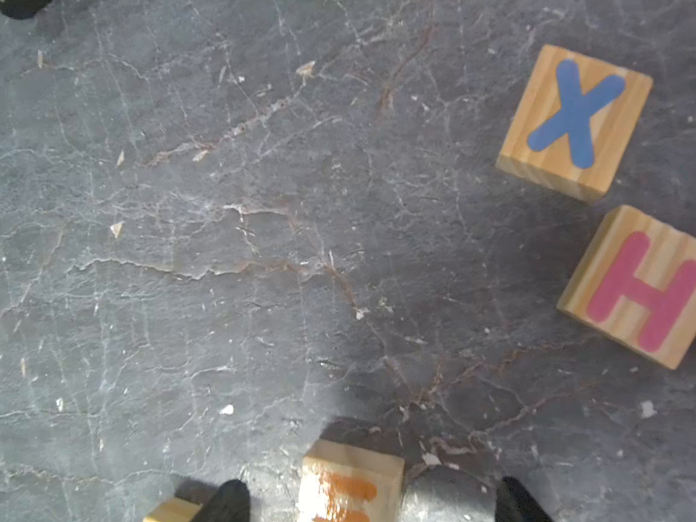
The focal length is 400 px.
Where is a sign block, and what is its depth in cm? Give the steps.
Position in the image: (353, 479)
Endpoints: (298, 503), (397, 519)
Span in the image = √((397 - 298)² + (519 - 503)²) = 100 px
Real span ≈ 3.0 cm
Distance from the camera = focal length × real span / span in the image = 400 × 3.0 / 100 = 12.0 cm
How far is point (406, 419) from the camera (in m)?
0.13
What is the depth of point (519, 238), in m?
0.12
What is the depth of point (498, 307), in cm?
12.5
